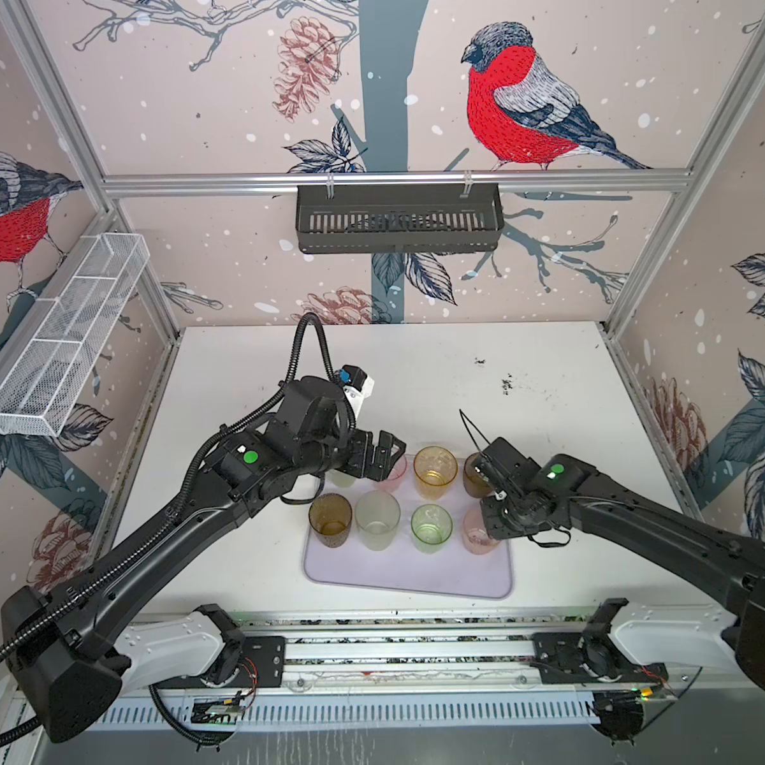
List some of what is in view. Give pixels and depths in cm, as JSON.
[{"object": "small bright green glass", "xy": [431, 524], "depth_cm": 87.4}, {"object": "olive amber textured glass", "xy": [331, 517], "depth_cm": 85.4}, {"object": "pink faceted glass", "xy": [402, 467], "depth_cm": 88.1}, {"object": "pale green short glass", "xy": [340, 479], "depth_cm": 93.9}, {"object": "tall pale green glass", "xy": [377, 512], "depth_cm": 81.6}, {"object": "pale pink textured glass", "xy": [477, 539], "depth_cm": 86.5}]
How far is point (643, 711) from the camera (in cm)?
70.6
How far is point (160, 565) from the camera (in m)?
0.430
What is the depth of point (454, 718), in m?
0.704
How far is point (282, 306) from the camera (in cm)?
122.5
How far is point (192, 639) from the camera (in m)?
0.585
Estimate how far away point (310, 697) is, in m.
0.717
